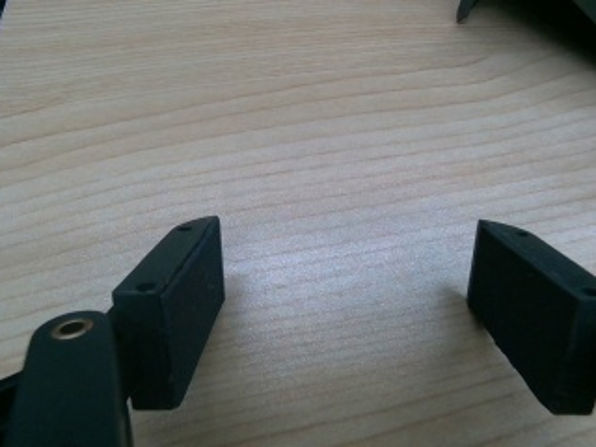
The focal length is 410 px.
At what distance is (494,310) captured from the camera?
8.3 cm

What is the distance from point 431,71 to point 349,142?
4.8 centimetres

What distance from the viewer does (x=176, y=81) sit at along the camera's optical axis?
151 millimetres

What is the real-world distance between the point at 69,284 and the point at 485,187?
0.416ft

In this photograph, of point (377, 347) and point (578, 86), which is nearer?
point (377, 347)

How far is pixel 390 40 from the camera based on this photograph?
0.161 meters

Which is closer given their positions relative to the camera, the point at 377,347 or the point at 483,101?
the point at 377,347

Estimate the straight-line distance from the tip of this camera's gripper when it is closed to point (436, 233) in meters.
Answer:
0.030

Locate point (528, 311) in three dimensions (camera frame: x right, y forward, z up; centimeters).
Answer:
(4.2, 7.3, -1.6)

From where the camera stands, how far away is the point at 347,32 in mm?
163

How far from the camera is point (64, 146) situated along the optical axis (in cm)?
13.6

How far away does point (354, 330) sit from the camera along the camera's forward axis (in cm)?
10.6

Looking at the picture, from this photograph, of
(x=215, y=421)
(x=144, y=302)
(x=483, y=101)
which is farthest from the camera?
(x=483, y=101)

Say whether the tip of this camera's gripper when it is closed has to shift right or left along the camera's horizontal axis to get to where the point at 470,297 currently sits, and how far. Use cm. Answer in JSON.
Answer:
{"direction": "right", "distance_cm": 3.4}

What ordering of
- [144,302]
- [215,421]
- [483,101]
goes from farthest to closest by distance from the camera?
[483,101] → [215,421] → [144,302]

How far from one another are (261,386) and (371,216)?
0.187 feet

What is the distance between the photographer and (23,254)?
118 millimetres

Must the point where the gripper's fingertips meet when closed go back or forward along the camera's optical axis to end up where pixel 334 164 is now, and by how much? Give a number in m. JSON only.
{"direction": "forward", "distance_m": 0.018}

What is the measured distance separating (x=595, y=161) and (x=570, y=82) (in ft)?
0.121

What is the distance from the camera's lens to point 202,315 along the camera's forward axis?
0.263 ft

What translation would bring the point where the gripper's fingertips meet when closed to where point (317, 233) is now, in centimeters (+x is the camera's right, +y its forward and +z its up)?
(-0.7, 0.7, 0.5)

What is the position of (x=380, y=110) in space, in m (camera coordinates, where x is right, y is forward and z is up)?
(0.029, 0.143, 0.040)

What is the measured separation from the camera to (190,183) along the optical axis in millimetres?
129

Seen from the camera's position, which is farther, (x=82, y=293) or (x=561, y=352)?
(x=82, y=293)

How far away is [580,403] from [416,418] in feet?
0.126

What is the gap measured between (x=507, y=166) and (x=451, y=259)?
0.135ft

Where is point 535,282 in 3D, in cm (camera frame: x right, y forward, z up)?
(4.2, 7.1, -1.0)
